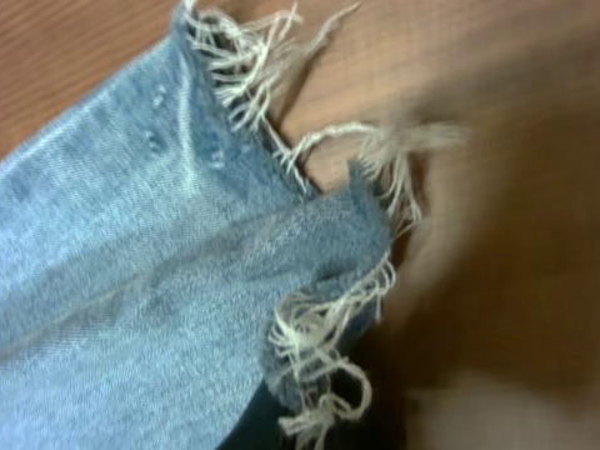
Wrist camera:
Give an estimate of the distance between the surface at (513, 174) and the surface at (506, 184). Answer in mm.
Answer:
Roughly 2 mm in a straight line.
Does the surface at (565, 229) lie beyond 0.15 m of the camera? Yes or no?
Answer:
No
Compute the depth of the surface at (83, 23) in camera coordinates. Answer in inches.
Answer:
4.3 in, roughly.
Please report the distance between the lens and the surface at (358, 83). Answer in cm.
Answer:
Close to 8.7 cm.
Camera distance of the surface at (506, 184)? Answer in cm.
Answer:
Somewhere near 8.0 cm.
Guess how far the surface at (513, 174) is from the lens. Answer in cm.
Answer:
Maybe 7.9 cm.
